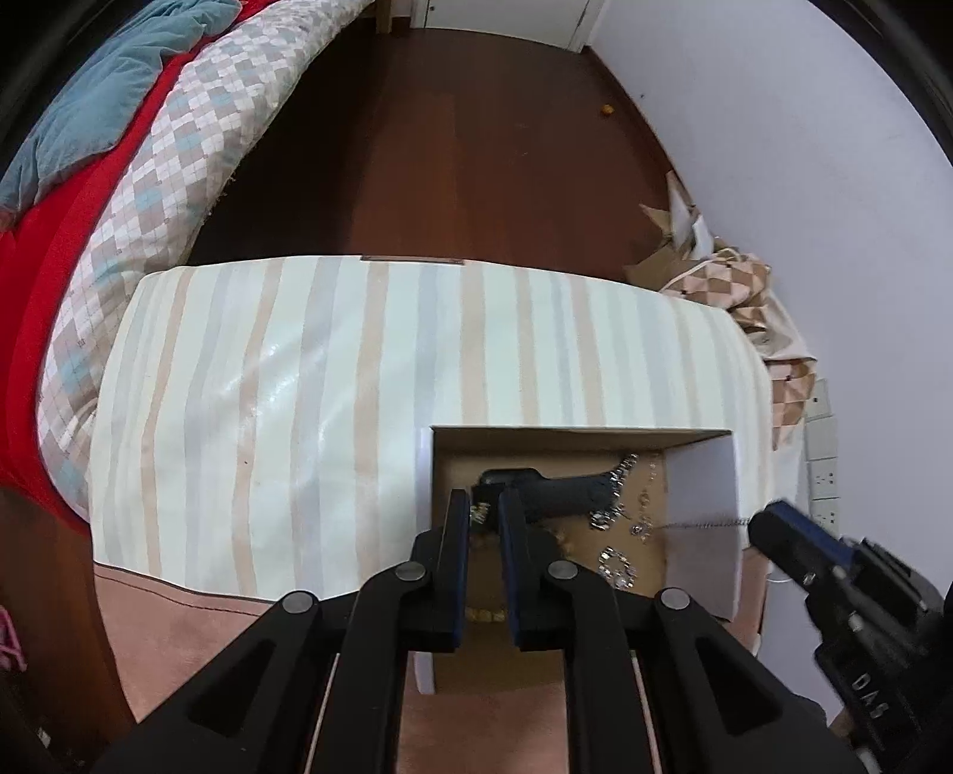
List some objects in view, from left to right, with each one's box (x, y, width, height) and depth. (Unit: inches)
1. open cardboard box: [415, 427, 328, 266]; 8.1 in
2. silver chain bracelet: [599, 547, 38, 43]; 8.2 in
3. open cardboard box: [624, 171, 103, 120]; 23.9 in
4. brown checkered bag: [661, 248, 154, 200]; 19.9 in

